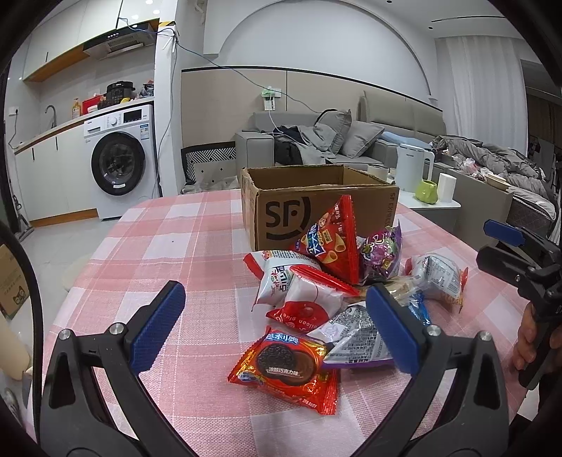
### Report the depth value at the point located at (286, 369).
5 in

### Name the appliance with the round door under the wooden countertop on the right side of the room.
It's on the left; a washing machine.

### The open cardboard box located at (315, 197) is how far from the camera?
10 in

### Which one is closer up, the point located at (333, 246) or pixel (219, 183)?
the point located at (333, 246)

### Let me check the distance from the washing machine located at (119, 162) to the purple bag located at (382, 253).
71 in

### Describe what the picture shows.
A gripper reaches over a pink checked tablecloth with a pile of colourful snack packets in front of an open cardboard box, in a room with a kitchen counter, a washing machine and a grey sofa.

